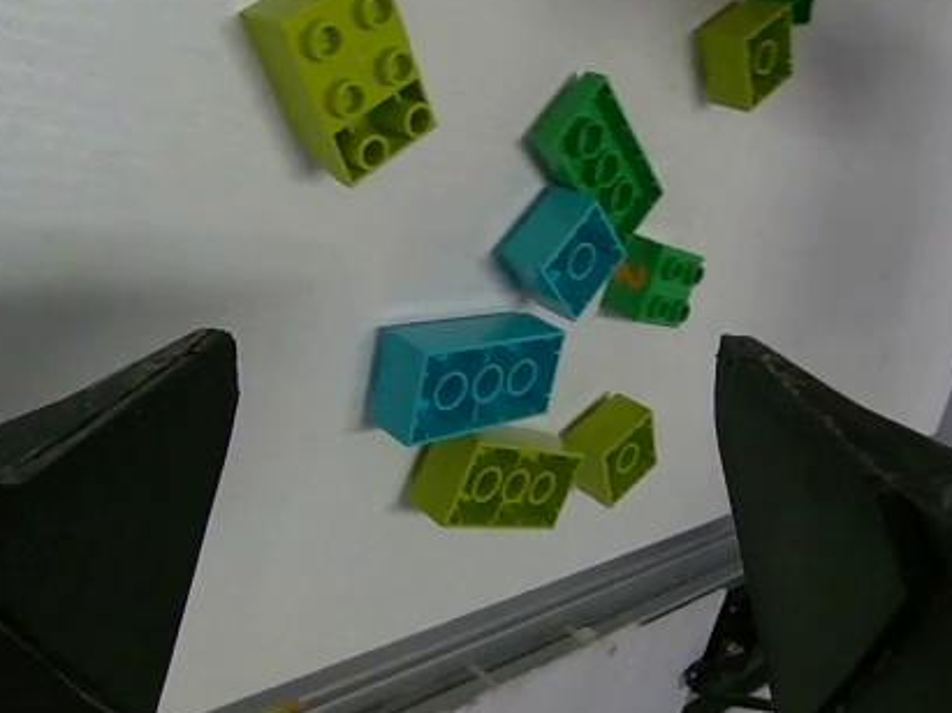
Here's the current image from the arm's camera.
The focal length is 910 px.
Turned upside down, would this picture show the yellow-green brick at 610,434 on the gripper's right?

No.

With image rows numbered from the top starting at zero, is the row number of the green brick at 327,35 smaller than that of the yellow-green brick at 610,434?

Yes.

If this photo were flipped vertically, would the yellow-green brick at 610,434 appear on the right or left side of the gripper?

Right.

If x were measured rightward from the left edge, which of the green brick at 327,35 and the image centre would have the higher x, the centre or the object?

The centre.

